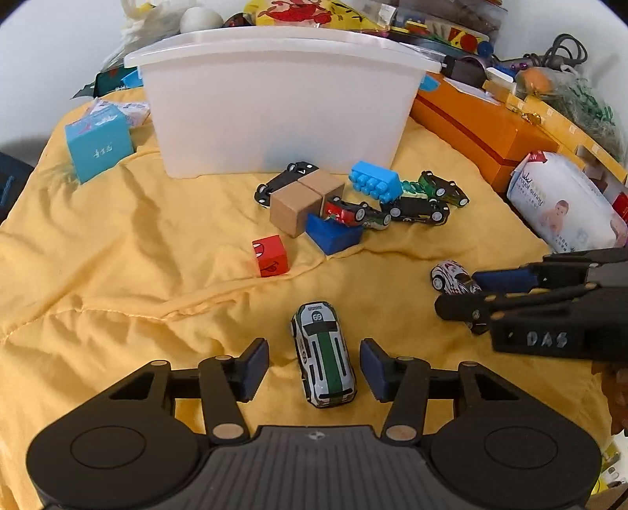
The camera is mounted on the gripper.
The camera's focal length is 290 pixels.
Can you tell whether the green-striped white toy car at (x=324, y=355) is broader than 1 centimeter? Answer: Yes
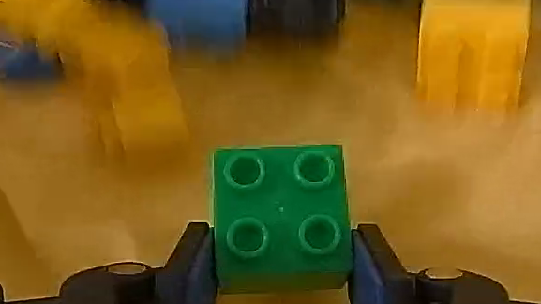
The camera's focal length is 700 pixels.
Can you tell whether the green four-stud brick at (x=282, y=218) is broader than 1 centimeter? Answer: Yes
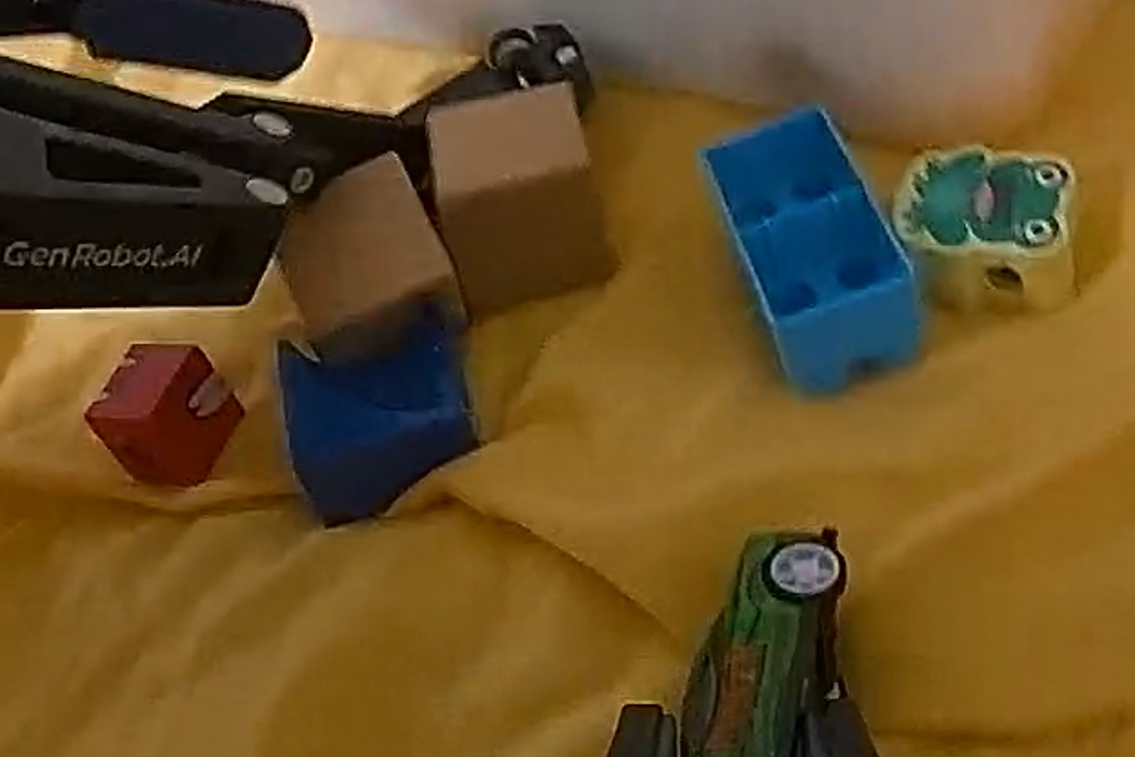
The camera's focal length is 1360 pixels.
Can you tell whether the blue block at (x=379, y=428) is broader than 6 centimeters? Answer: No
